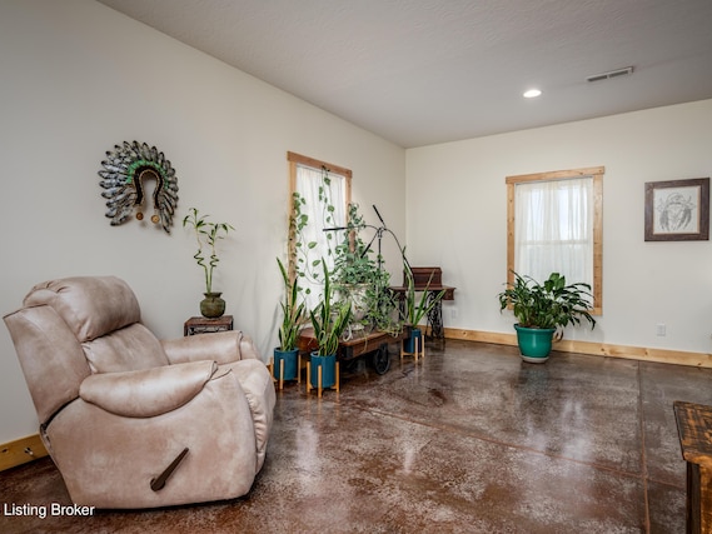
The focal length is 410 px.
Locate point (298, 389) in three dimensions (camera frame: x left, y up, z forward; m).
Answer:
(0.51, -1.08, 3.58)

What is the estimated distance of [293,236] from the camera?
4.24 meters

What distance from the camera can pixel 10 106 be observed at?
2313 millimetres

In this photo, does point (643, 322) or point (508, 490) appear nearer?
point (508, 490)

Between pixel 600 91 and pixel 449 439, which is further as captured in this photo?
pixel 600 91

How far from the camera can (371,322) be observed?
13.7 feet

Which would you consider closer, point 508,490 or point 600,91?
point 508,490

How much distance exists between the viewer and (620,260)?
484cm

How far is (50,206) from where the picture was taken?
246cm

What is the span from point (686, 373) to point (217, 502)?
15.1 ft

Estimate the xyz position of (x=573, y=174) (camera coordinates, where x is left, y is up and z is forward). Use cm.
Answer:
(-270, 115, 507)

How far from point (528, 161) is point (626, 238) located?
1496 millimetres

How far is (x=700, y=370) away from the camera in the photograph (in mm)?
4275

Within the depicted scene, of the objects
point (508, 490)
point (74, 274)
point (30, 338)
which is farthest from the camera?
point (74, 274)

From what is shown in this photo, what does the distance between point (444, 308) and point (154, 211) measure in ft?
13.8

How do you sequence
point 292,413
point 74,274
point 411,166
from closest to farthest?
point 74,274, point 292,413, point 411,166

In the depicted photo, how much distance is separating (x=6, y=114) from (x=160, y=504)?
2.27 meters

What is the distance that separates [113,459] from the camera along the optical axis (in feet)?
5.74

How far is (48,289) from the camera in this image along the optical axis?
1.91 m

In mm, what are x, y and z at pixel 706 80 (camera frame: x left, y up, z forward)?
(-3330, 1772, 3889)

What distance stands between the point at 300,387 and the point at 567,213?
3908mm

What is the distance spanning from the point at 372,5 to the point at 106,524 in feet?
10.6

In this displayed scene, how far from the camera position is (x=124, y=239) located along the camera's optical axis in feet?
9.28
